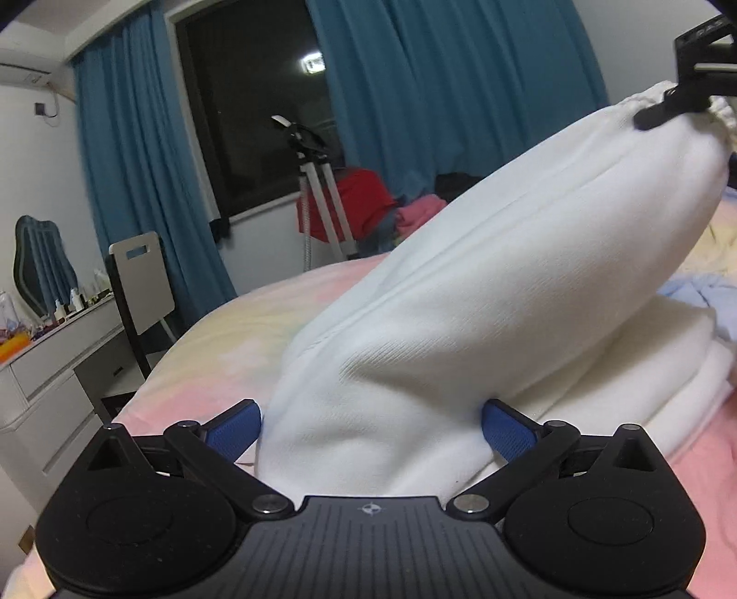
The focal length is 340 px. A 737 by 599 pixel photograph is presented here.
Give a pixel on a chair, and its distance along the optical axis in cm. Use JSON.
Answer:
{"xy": [137, 286], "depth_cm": 114.2}

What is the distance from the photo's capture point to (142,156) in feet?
4.947

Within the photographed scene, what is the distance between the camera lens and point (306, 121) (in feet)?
5.491

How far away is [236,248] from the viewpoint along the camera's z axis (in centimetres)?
185.3

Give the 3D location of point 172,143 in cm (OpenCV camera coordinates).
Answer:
(-110.7, -96.6, 149.5)

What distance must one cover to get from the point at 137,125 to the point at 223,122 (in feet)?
1.818

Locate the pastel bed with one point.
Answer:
[207, 349]

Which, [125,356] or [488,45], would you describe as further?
[125,356]

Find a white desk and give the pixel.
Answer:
(50, 368)

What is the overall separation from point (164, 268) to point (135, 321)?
1.087 ft

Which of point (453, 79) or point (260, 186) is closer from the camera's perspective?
point (453, 79)

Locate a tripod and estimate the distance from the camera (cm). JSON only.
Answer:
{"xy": [318, 194], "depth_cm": 119.9}

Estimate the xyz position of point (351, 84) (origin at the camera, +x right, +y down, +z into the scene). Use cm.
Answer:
(-10.7, -120.9, 148.2)

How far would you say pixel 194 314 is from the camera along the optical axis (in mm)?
1840

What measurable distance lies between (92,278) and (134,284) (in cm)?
83.7

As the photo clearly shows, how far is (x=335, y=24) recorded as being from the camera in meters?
1.326

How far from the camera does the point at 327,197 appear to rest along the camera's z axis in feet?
4.619

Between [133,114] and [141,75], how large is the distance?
25.3 cm

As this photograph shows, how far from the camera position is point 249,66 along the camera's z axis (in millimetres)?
1525

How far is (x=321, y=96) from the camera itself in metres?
1.615

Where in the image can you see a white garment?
[506, 286]
